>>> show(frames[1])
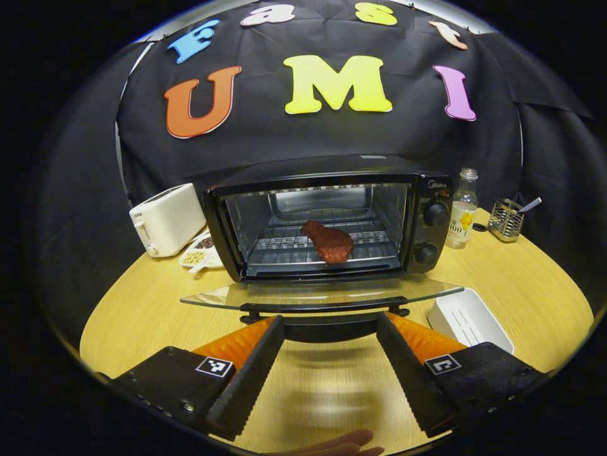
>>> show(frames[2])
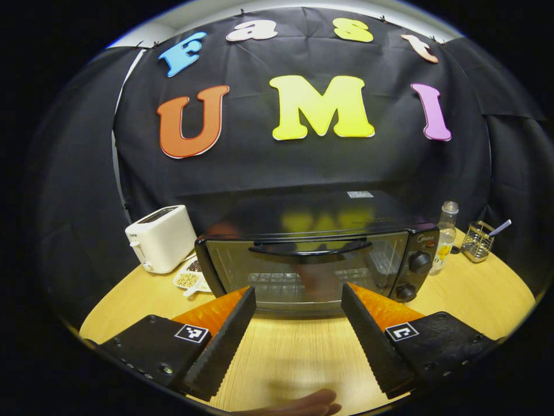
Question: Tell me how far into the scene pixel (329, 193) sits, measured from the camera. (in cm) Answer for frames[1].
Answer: 45.5

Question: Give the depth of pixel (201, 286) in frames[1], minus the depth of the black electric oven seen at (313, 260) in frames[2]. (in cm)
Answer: 15.9

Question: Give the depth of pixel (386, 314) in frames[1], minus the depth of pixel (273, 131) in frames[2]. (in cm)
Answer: -40.4

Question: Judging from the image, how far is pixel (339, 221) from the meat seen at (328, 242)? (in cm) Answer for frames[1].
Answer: 12.7

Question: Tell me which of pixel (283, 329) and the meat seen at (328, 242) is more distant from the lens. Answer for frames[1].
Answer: meat seen at (328, 242)

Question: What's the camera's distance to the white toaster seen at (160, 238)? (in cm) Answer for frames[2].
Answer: 39.7

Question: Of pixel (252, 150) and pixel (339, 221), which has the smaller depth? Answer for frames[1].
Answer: pixel (339, 221)

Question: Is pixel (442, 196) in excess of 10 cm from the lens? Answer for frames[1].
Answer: yep

